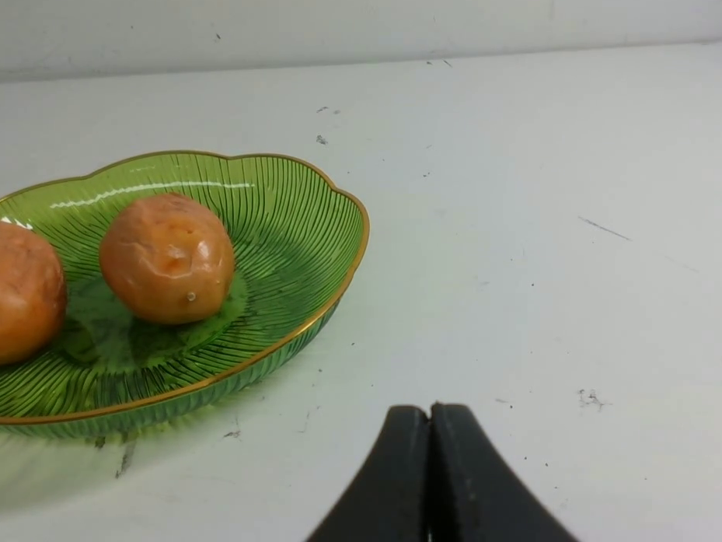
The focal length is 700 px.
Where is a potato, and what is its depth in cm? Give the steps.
Position in the image: (168, 257)
Edge pixels: (102, 271), (232, 248)
Size in pixels = √((232 - 102)² + (271 - 248)²) = 132 px
Real size ≈ 6.6 cm
Distance from the camera = focal length · real size / size in pixels = 700 · 6.6 / 132 = 35.0 cm
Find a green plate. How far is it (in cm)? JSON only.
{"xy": [127, 372], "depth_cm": 35.7}
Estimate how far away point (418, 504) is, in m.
0.084
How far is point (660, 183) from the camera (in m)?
0.496
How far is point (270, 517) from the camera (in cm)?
28.3
